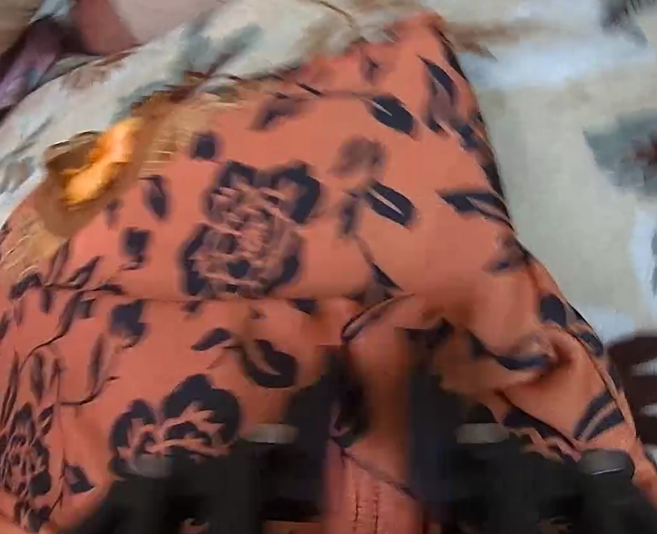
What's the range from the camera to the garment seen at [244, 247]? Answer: 16.7 centimetres
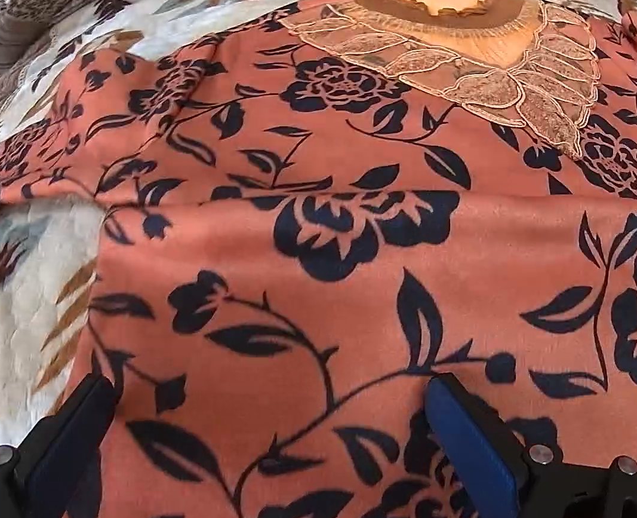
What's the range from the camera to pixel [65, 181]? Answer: 15.5 centimetres
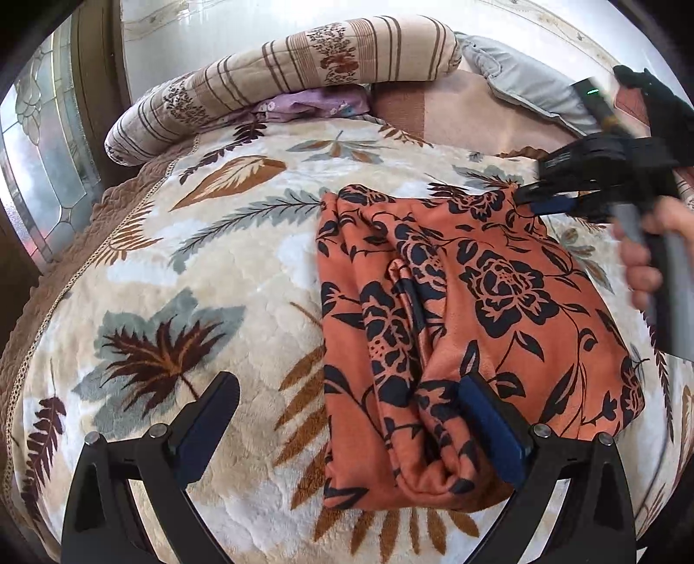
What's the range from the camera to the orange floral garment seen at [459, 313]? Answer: 12.8 centimetres
